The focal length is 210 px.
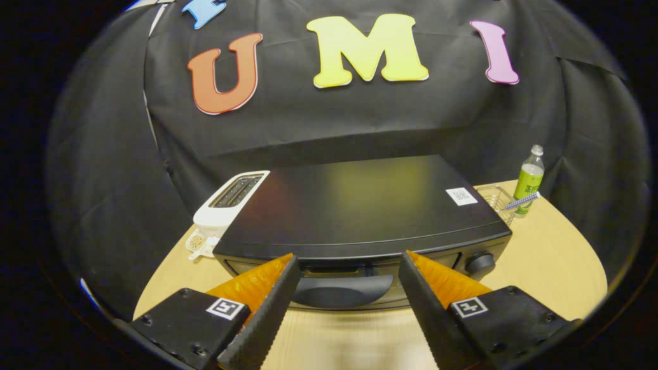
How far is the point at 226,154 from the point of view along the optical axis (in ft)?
2.109

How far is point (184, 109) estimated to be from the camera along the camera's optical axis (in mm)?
571

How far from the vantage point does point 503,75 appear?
0.419 m

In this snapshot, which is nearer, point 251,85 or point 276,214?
point 276,214

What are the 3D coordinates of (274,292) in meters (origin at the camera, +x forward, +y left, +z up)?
(0.097, 0.032, -0.069)

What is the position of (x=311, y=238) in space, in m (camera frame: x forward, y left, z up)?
(0.200, 0.019, -0.061)

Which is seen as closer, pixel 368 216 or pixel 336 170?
pixel 368 216

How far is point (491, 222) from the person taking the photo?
16.2 cm

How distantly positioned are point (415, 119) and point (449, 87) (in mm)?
182

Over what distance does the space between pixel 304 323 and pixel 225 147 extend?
633 millimetres

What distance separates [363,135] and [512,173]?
675 millimetres

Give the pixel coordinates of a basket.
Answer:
(498,200)

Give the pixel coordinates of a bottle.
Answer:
(529, 178)

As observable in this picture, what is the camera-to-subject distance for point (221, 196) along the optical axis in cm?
37.8

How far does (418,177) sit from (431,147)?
0.386 m

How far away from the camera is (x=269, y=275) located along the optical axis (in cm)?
11.6

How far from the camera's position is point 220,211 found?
32.2cm

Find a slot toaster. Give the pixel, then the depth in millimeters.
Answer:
(226, 203), 348 millimeters

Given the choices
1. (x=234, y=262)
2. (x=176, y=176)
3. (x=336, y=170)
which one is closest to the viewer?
(x=234, y=262)

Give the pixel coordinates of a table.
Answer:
(563,266)

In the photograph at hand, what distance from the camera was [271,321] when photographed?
3.08 inches

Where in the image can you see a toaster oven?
[360,212]
